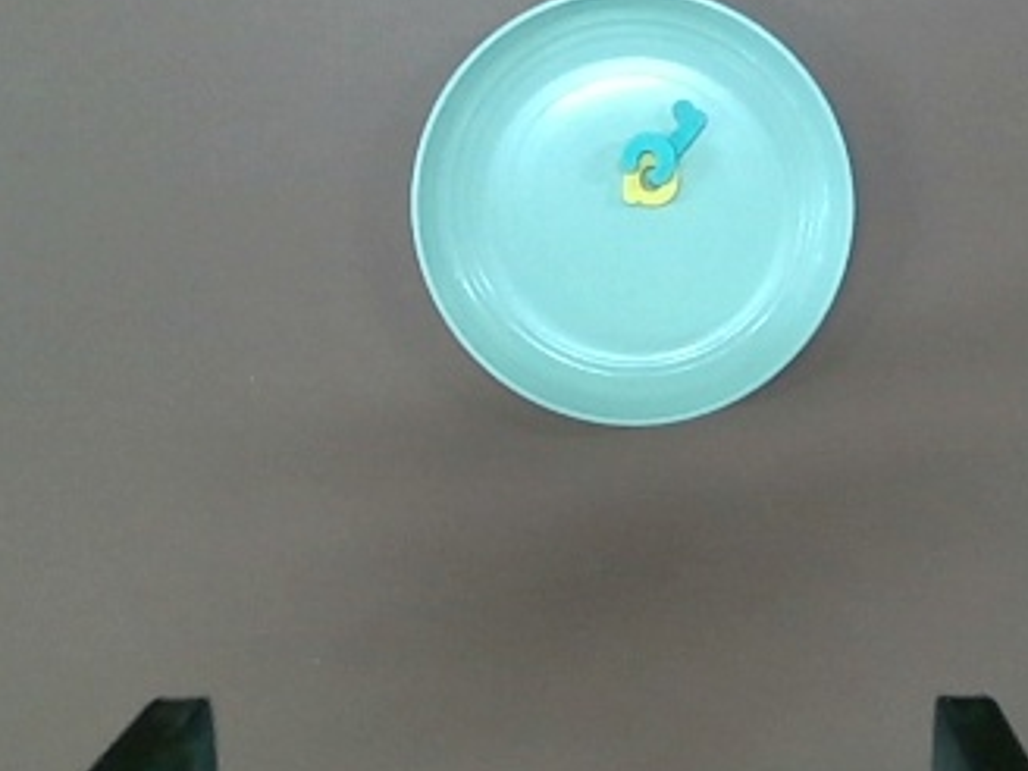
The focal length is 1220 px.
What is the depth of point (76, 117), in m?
0.561
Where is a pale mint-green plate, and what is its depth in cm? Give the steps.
Pixel: (615, 311)
Edges: (477, 49), (789, 361)
Size in pixels = sqrt((789 - 477)^2 + (361 - 49)^2) = 441 px
True size: about 19.8 cm
Distance = focal length * true size / size in pixels = 1220 * 19.8 / 441 = 54.8 cm
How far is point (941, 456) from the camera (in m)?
0.584
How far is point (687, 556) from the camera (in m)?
0.590
